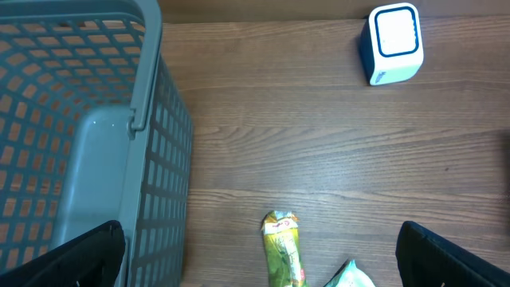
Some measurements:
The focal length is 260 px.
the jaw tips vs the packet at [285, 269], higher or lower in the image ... higher
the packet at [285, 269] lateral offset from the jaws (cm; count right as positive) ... 4.6
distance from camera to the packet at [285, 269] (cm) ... 40.8
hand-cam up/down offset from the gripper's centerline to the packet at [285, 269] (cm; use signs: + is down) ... 28.5
